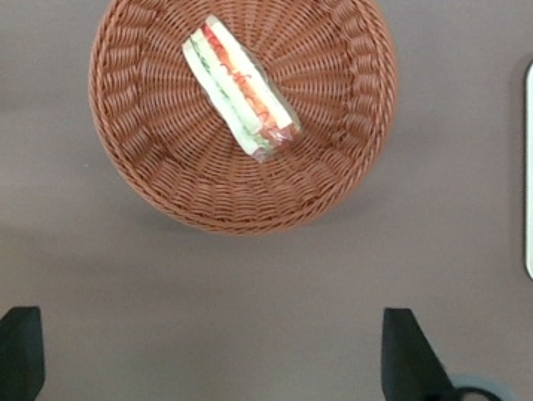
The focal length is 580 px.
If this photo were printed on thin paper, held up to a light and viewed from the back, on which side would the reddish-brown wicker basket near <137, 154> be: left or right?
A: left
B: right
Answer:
B: right
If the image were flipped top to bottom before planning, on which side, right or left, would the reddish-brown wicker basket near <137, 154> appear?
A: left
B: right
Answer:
A: left
